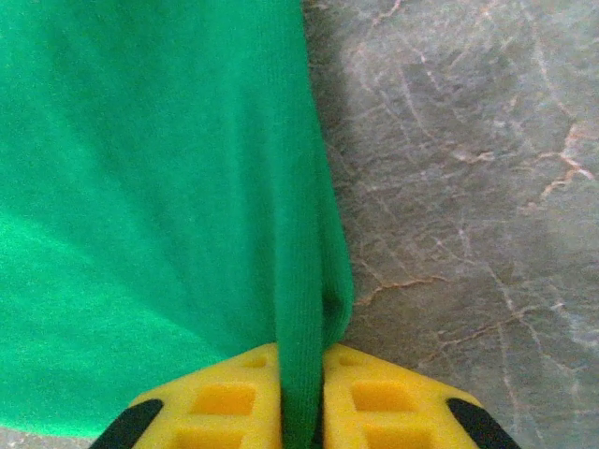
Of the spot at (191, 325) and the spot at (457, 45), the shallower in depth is the spot at (457, 45).
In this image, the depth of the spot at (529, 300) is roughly 73 millimeters.
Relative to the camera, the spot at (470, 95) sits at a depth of 67 millimeters.
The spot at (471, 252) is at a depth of 74 millimeters.
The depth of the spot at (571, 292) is 70 millimeters.
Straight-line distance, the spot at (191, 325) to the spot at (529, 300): 80 millimeters.
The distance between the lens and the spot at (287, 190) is 74 millimeters.
